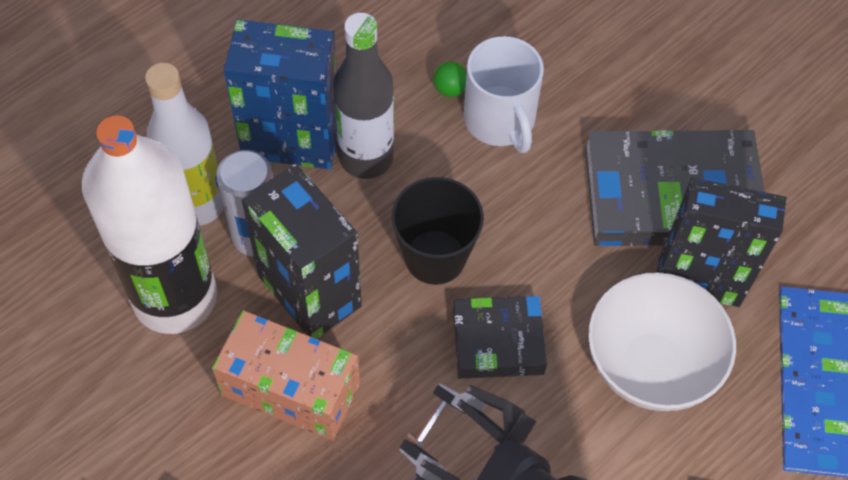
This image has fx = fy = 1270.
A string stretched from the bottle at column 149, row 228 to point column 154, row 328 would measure 21 centimeters.
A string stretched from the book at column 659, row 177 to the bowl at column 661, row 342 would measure 18 centimeters.
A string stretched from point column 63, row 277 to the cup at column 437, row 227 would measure 39 centimeters.
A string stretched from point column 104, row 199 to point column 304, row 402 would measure 27 centimeters.
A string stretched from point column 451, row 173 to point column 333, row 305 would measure 22 centimeters.
